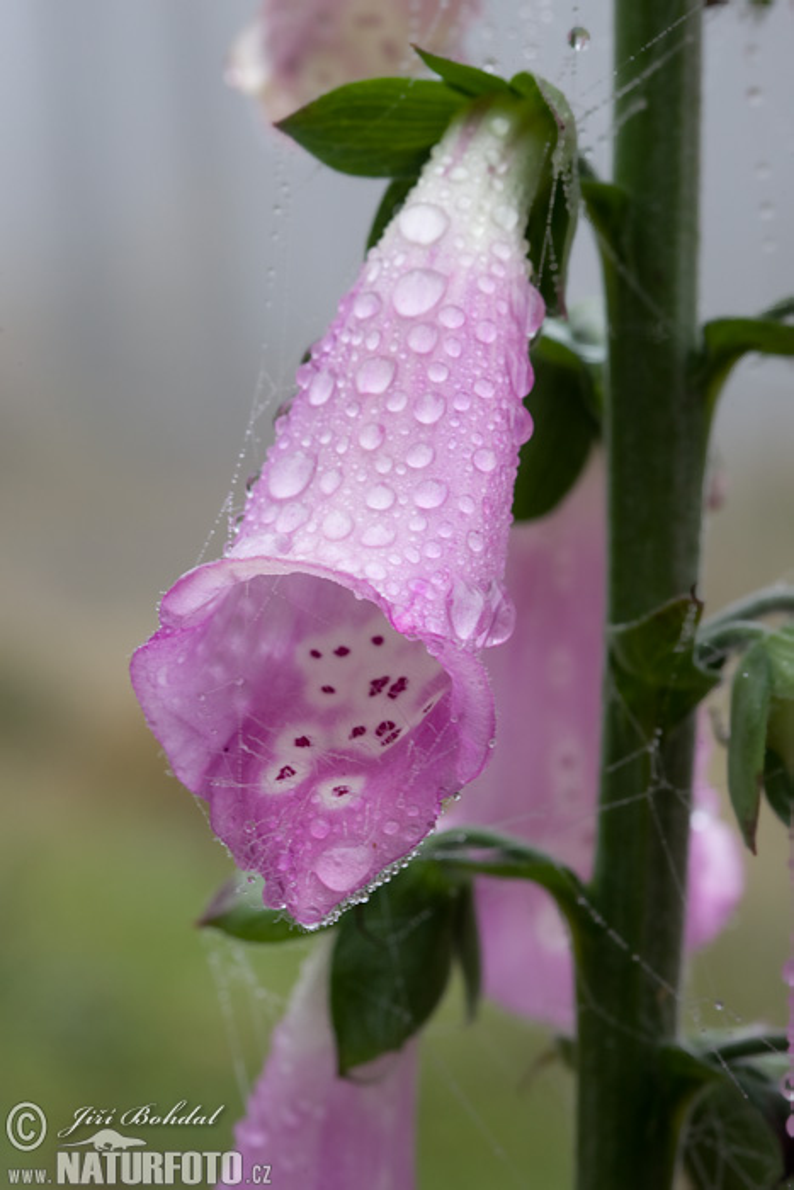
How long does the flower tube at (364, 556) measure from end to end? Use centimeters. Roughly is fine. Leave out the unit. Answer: 4
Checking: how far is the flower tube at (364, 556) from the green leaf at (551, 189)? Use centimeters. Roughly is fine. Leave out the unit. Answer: 4
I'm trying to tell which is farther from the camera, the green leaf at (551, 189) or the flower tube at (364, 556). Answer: green leaf
